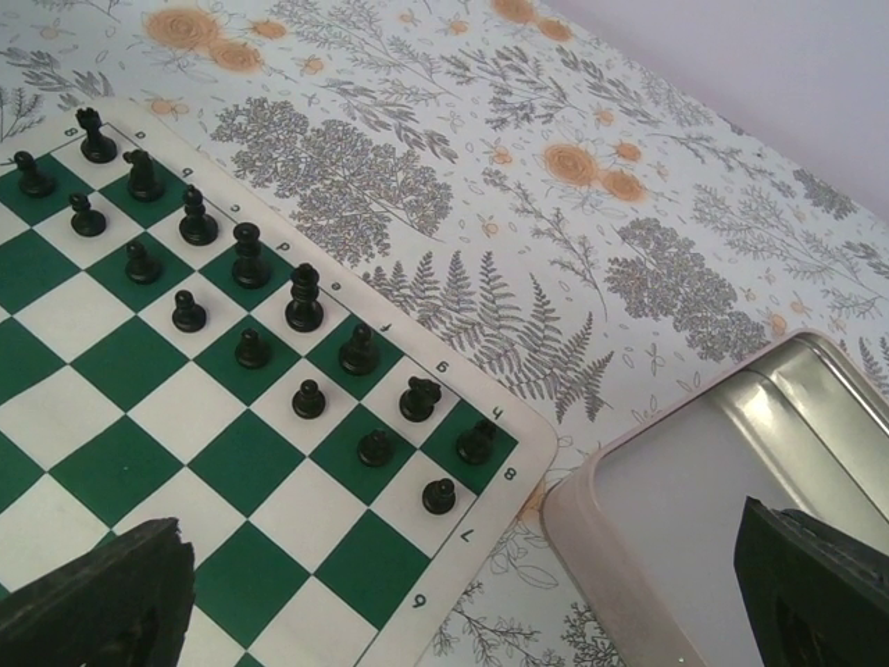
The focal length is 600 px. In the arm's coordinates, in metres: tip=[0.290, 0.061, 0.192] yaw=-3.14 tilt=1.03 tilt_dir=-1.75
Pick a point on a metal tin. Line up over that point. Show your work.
Metal tin: pixel (788, 437)
Where the gripper would land: (357, 649)
Offset right in the picture: about 0.239 m
Offset up in the picture: about 0.118 m
Picture right, in the arm's axes = (cos(yaw), sin(yaw)) = (cos(-3.14), sin(-3.14)) = (-1.000, -0.002)
Picture up, in the arm's axes = (-sin(yaw), cos(yaw)) = (0.002, -1.000)
Move = offset right * picture right + offset up * picture up = 0.239 * (-1.000, -0.002) + 0.118 * (0.002, -1.000) = (-0.239, -0.118) m
Target = tip + move = (0.290, 0.061) + (-0.239, -0.118) = (0.051, -0.057) m
Distance to move = sqrt((-0.239)^2 + (-0.118)^2) = 0.267 m
Lined up to begin with (within 0.02 m)? 0.267 >= 0.02, so no
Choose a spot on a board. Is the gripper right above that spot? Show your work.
Board: pixel (75, 420)
Where the gripper would land: (357, 649)
Offset right in the picture: about -0.133 m
Offset up in the picture: about 0.085 m
Picture right, in the arm's axes = (cos(yaw), sin(yaw)) = (cos(-3.14), sin(-3.14)) = (-1.000, -0.002)
Picture up, in the arm's axes = (-sin(yaw), cos(yaw)) = (0.002, -1.000)
Move = offset right * picture right + offset up * picture up = -0.133 * (-1.000, -0.002) + 0.085 * (0.002, -1.000) = (0.133, -0.085) m
Target = tip + move = (0.290, 0.061) + (0.133, -0.085) = (0.423, -0.024) m
Distance to move = sqrt(0.133^2 + (-0.085)^2) = 0.158 m
Lined up (within 0.02 m)? 0.158 >= 0.02, so no
